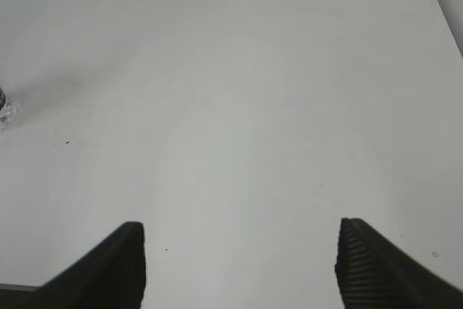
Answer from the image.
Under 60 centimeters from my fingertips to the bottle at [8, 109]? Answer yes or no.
yes

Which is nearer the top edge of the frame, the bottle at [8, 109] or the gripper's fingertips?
the bottle at [8, 109]

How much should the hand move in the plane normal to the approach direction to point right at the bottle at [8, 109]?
left by 26.2 centimeters / down by 4.2 centimeters

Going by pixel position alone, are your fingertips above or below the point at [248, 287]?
above

